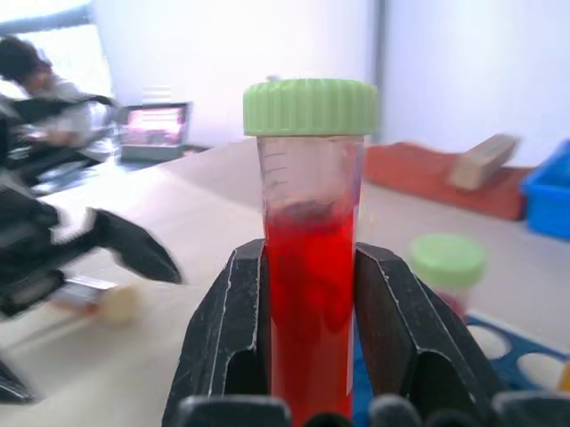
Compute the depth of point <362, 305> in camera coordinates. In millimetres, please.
Depth: 89 millimetres.
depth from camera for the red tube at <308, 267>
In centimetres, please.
Estimated at 8.4 centimetres.
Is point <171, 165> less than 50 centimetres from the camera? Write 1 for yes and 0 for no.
0
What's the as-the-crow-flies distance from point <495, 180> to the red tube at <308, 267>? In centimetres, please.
That's roughly 46.8 centimetres.
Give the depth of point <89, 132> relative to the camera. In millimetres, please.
About 209 millimetres.
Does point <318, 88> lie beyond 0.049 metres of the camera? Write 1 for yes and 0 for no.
1
